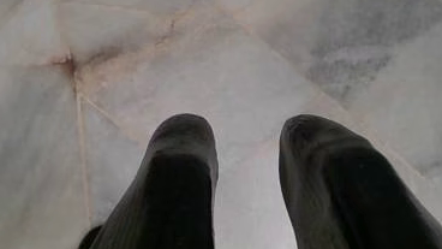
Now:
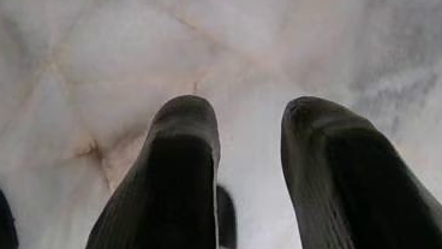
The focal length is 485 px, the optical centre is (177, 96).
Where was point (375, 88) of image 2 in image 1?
[333, 57]
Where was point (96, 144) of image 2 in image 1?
[72, 57]
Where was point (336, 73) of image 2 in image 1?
[301, 38]
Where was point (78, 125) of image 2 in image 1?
[59, 37]
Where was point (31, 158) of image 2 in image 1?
[10, 57]
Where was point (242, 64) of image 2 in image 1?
[218, 13]
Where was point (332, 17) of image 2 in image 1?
out of view
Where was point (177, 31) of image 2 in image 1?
out of view
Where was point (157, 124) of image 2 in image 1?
on the gripper
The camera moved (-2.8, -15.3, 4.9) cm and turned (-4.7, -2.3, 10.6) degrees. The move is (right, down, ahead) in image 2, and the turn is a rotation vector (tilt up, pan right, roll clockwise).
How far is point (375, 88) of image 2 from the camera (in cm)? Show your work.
Same point in image 1: (333, 57)
Lens distortion: small
Without the rotation = (333, 57) rotated by (4.7, 2.3, -10.6) degrees = (343, -15)
Parallax in y = -15 − 88 = -103 px
Pixels from centre = -15 − 96 = -111 px
Depth = (focal length × move down − pixels from centre × move ahead) ÷ parallax = (485 × (-15.3) − (-111) × 4.9) ÷ (-103) = (-7420.5 − (-543.9)) ÷ (-103) = -6876.6 ÷ (-103) = 66.8 cm
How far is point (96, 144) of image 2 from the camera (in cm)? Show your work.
Same point in image 1: (72, 57)
Lens distortion: small
Without the rotation = (72, 57) rotated by (4.7, 2.3, -10.6) degrees = (82, 36)
Parallax in y = 36 − 144 = -108 px
Pixels from centre = 36 − 96 = -60 px
Depth = (focal length × move down − pixels from centre × move ahead) ÷ parallax = (485 × (-15.3) − (-60) × 4.9) ÷ (-108) = (-7420.5 − (-294)) ÷ (-108) = -7126.5 ÷ (-108) = 66.0 cm
